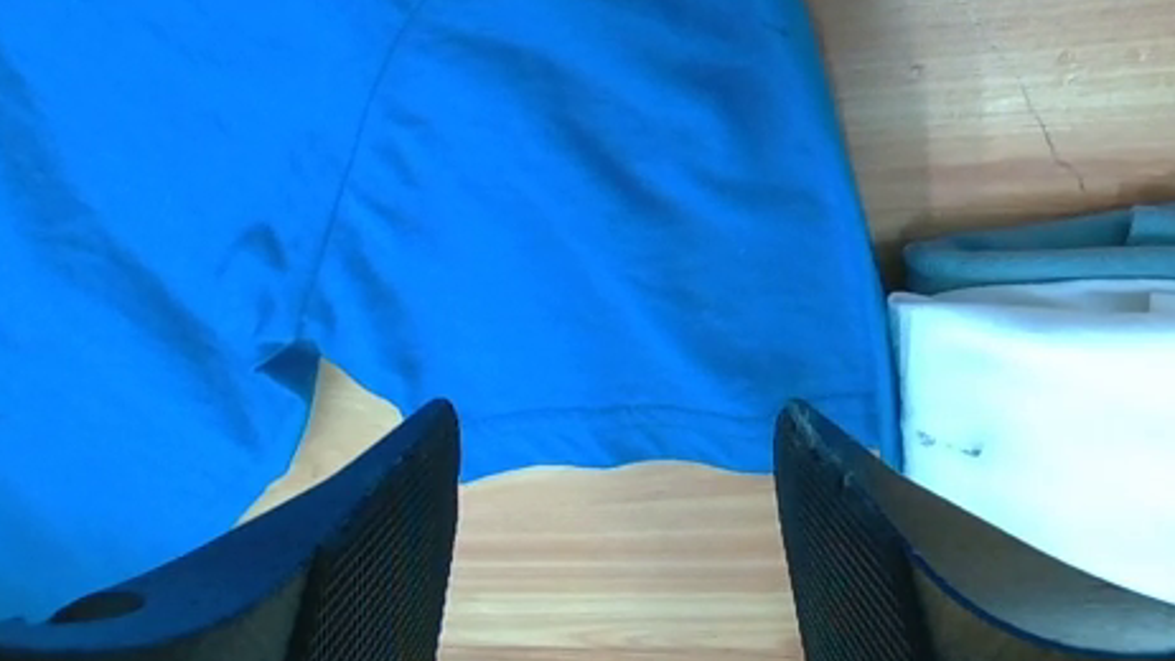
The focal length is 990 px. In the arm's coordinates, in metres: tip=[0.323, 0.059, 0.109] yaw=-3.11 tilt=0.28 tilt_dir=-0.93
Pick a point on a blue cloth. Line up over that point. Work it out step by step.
Blue cloth: at (275, 26)
Spot straight below the gripper: (687, 143)
Error right in the picture ~ -0.094 m
Error up in the picture ~ 0.022 m
Picture right, in the arm's axes = (cos(yaw), sin(yaw)) = (cos(-3.11), sin(-3.11)) = (-1.000, -0.032)
Picture up, in the arm's axes = (-sin(yaw), cos(yaw)) = (0.032, -1.000)
Move = error right * picture right + error up * picture up = -0.094 * (-1.000, -0.032) + 0.022 * (0.032, -1.000) = (0.095, -0.019) m
New position = tip + move = (0.323, 0.059) + (0.095, -0.019) = (0.418, 0.040) m
Length of the move = sqrt(0.095**2 + (-0.019)**2) = 0.097 m
Lined up to begin with (within 0.02 m)? 0.097 >= 0.02, so no
